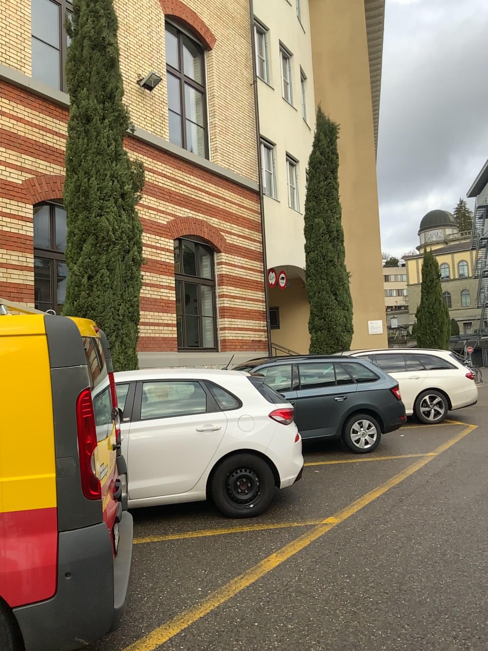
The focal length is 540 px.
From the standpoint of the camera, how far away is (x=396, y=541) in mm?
4320

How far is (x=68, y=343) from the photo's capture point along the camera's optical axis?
2.66 m

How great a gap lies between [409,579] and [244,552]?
51.0 inches

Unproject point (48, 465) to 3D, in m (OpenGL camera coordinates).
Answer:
(-0.92, -0.70, -2.56)

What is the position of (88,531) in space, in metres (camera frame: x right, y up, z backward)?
(-0.74, -1.02, -2.60)

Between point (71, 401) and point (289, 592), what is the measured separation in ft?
6.65

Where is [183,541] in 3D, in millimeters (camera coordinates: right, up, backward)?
(-514, -1916, -4645)

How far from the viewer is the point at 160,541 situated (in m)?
4.68

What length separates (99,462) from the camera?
9.12 feet

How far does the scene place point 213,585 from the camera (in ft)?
12.1

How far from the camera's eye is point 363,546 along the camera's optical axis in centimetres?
426

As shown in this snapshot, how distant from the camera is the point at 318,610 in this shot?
131 inches

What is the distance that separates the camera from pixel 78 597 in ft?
8.38

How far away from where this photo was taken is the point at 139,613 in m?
3.30
